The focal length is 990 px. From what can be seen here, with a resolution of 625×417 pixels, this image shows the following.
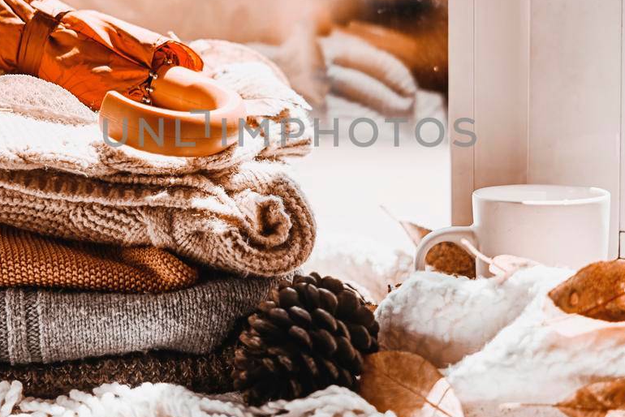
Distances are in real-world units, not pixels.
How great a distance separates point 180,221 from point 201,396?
100 mm

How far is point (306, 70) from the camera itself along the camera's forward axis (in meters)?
0.95

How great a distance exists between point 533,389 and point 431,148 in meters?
0.43

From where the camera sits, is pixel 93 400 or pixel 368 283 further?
pixel 368 283

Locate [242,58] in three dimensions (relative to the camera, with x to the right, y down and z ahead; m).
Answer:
(-0.06, -0.12, 0.80)

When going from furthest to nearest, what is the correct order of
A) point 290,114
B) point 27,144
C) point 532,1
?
point 532,1, point 290,114, point 27,144

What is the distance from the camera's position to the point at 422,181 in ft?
3.13

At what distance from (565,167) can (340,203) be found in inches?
8.7

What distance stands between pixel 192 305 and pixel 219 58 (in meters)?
0.26

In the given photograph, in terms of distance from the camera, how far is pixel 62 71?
0.73 meters

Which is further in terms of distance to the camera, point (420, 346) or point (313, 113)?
point (313, 113)

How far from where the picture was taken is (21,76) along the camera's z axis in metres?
0.70

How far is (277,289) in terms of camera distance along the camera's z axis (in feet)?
2.01

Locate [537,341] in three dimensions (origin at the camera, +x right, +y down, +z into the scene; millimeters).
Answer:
(123, 72, 551)

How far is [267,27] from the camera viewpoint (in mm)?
954

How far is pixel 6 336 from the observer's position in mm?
561

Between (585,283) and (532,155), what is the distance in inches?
12.9

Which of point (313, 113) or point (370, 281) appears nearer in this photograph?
point (370, 281)

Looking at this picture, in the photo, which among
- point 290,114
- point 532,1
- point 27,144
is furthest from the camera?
point 532,1

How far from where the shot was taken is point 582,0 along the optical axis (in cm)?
85

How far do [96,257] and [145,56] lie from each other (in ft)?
0.62

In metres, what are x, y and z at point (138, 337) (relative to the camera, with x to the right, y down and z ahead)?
(-0.10, 0.07, 0.58)

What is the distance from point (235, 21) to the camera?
3.15ft
